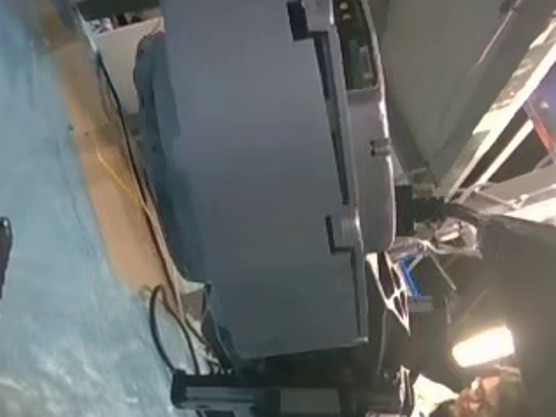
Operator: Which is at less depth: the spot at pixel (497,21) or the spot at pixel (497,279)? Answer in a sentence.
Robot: The closer one is the spot at pixel (497,279).
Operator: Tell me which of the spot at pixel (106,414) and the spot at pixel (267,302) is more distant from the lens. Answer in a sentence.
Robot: The spot at pixel (106,414) sits farther back.
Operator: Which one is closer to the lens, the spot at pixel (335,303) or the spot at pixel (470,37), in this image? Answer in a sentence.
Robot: It looks like the spot at pixel (335,303) is nearer.
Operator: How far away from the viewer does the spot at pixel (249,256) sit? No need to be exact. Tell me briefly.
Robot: Somewhere near 0.12 m.
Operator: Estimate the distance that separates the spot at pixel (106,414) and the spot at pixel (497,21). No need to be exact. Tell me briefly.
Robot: 0.46 m
